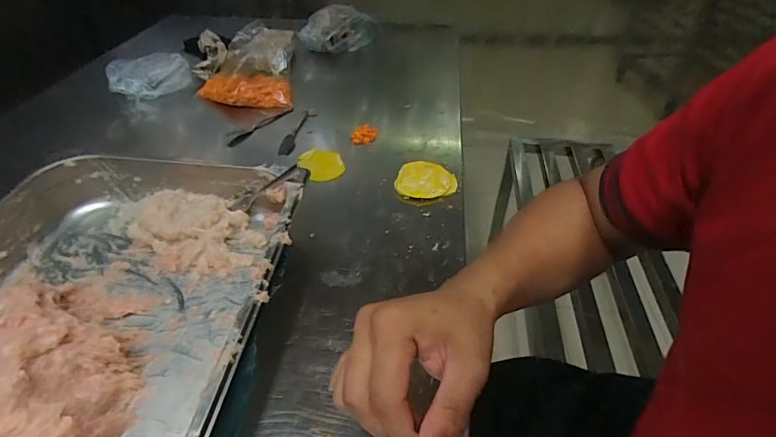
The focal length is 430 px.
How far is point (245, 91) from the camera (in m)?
0.76
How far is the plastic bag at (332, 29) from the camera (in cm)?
99.0
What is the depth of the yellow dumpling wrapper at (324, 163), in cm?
64.3
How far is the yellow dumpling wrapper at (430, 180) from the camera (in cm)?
60.8
